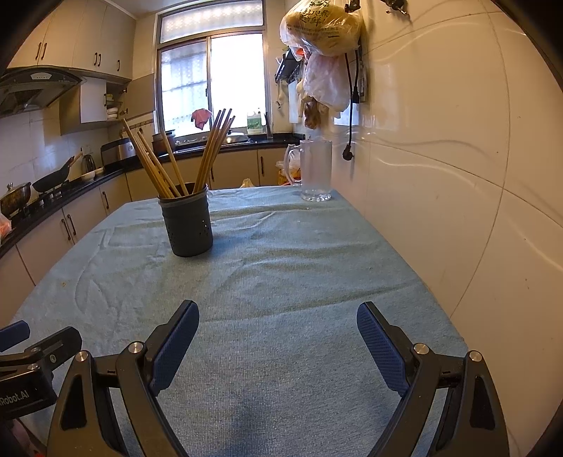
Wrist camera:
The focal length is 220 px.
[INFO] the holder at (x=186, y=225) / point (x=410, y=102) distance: 51 centimeters
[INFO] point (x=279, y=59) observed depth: 114 centimeters
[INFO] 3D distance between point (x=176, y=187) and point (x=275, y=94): 184 centimeters
